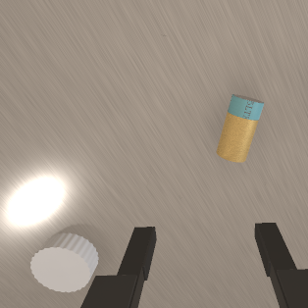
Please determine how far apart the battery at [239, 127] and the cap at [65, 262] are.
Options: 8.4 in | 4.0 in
8.4 in

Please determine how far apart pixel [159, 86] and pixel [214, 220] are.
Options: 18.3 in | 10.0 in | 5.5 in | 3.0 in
5.5 in

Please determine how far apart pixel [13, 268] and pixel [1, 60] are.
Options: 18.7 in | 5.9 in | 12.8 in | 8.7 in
8.7 in

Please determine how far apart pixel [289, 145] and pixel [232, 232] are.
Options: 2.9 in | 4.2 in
4.2 in

